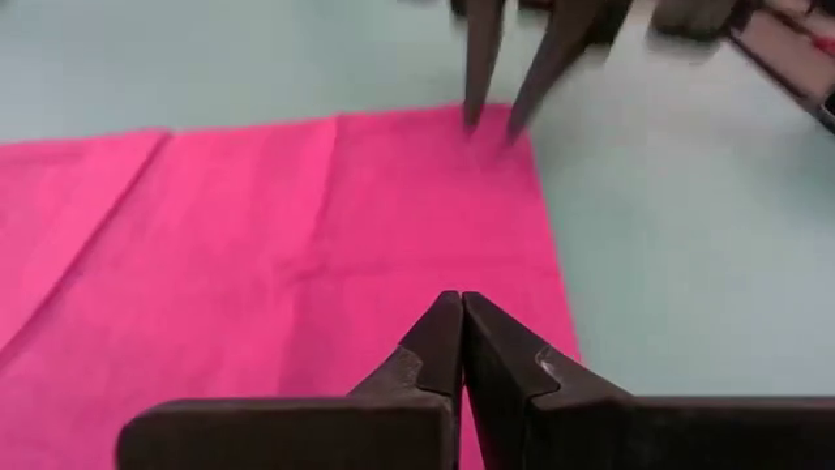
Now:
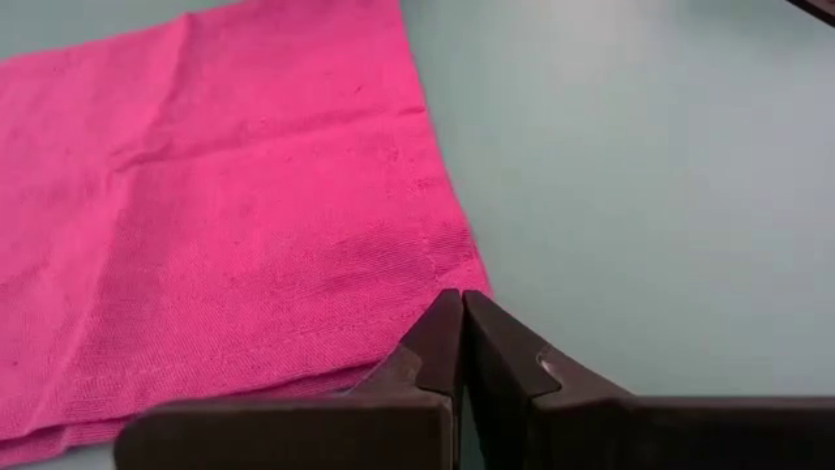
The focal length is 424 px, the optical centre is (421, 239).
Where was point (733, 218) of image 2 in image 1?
out of view
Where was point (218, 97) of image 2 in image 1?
[352, 235]
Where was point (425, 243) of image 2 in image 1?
hidden
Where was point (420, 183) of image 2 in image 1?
hidden
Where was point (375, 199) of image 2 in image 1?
hidden
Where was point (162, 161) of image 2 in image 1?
[304, 295]
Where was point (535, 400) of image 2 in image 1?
on the gripper
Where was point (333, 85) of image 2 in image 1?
[455, 241]
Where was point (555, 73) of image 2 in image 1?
[659, 260]
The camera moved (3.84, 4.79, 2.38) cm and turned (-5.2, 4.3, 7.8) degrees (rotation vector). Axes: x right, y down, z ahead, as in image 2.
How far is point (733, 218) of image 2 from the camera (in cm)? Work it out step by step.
Match in image 1: out of view, so can't triangulate
Depth by eye ≈ 12.5 cm
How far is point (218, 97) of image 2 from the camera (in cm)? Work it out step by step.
Match in image 1: (352, 235)
Lens distortion: small
Corrected for the turn = (352, 235) rotated by (5.2, -4.3, -7.8) degrees = (316, 208)
Shift in y = 208 − 97 = 111 px
Pixels from centre = 208 − 239 = -31 px
Depth = (focal length × move down − pixels from centre × move ahead) / shift = (424 × 4.79 − (-31) × 2.38) / 111 = (2030.96 − (-73.78)) / 111 = 2104.74 / 111 = 19.0 cm
